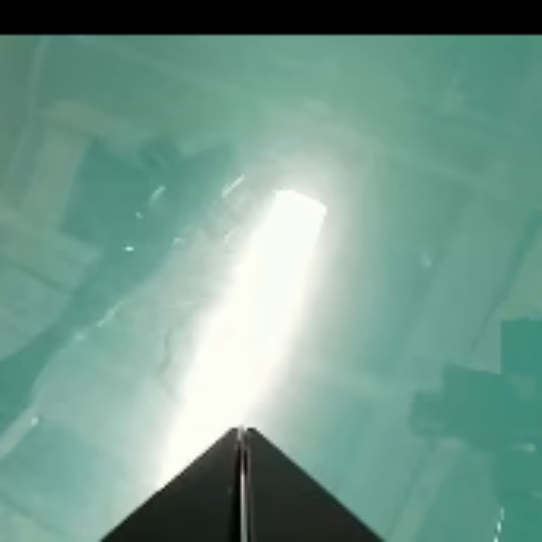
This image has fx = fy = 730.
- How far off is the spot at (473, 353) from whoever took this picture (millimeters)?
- about 373 mm
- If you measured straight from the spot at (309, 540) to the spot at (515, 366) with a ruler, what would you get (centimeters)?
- about 28.2 cm
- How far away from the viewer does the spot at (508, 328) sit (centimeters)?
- about 36.8 cm
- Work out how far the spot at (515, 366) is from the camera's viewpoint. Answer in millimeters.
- about 366 mm
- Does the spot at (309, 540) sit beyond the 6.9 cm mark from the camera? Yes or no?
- yes
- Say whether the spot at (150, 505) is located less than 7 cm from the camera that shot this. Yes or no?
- no
